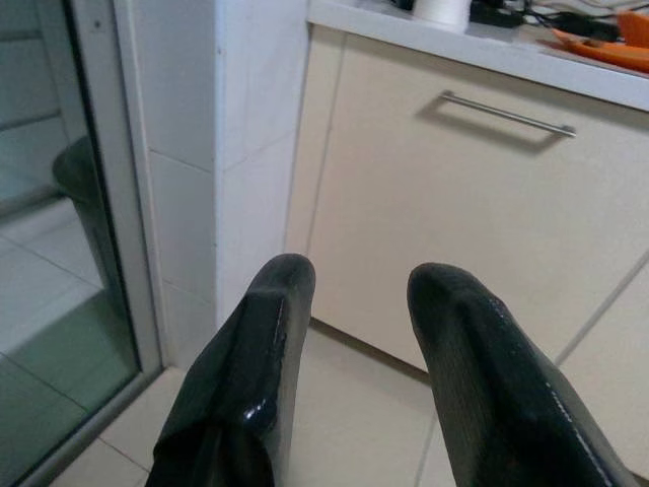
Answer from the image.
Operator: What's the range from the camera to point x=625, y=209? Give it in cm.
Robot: 63.2 cm.
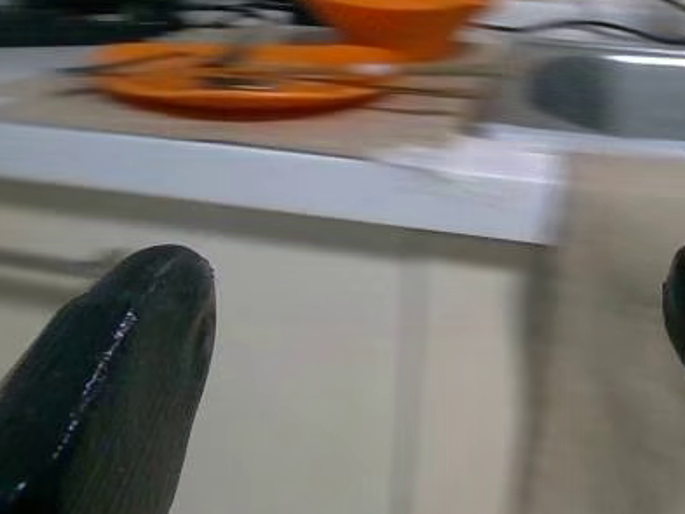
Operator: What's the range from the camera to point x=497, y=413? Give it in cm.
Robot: 42.5 cm.
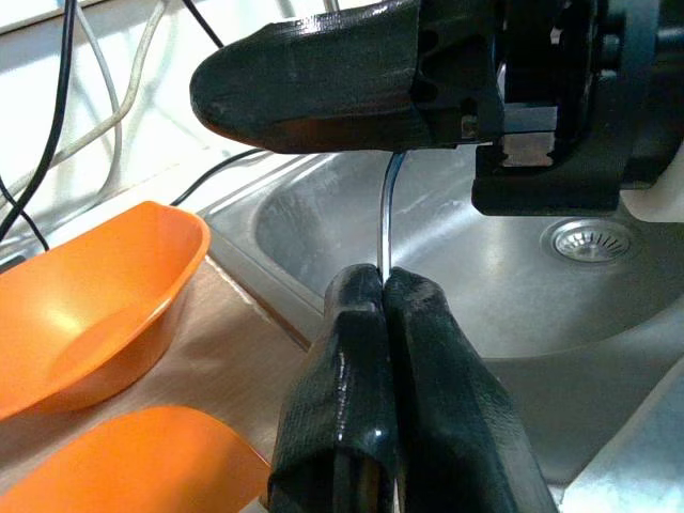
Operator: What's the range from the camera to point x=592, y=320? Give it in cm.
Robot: 44.0 cm.
